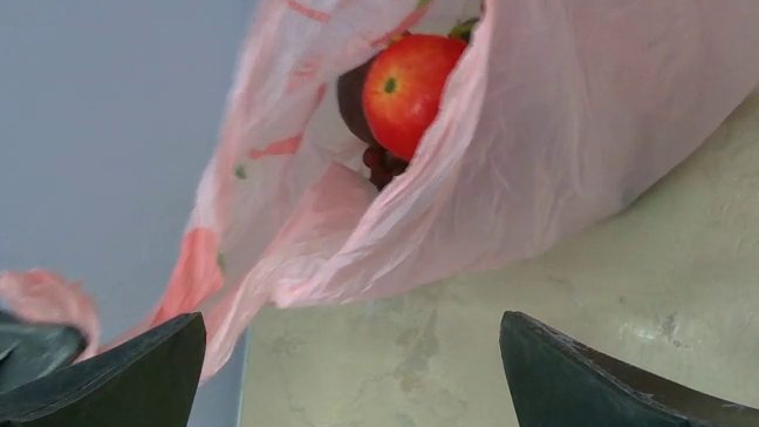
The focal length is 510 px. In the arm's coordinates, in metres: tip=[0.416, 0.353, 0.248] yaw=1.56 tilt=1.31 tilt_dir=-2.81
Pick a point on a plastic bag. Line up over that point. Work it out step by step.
Plastic bag: at (621, 51)
Spot straight below the gripper: (666, 366)
Offset right in the picture ≈ 0.059 m, after correcting for the viewing angle (in raw pixels, the point is left of the landing spot)
Offset up in the picture ≈ 0.102 m
Picture right, in the arm's axes = (cos(yaw), sin(yaw)) = (cos(1.56), sin(1.56)) = (0.011, 1.000)
Picture up, in the arm's axes = (-sin(yaw), cos(yaw)) = (-1.000, 0.011)
Move = offset right × picture right + offset up × picture up = 0.059 × (0.011, 1.000) + 0.102 × (-1.000, 0.011) = (-0.101, 0.060) m
Target = tip + move = (0.416, 0.353) + (-0.101, 0.060) = (0.315, 0.413) m
Length of the move = √((-0.101)² + 0.060²) = 0.117 m
Lined up to begin with (within 0.02 m)? 0.117 ≥ 0.02, so no
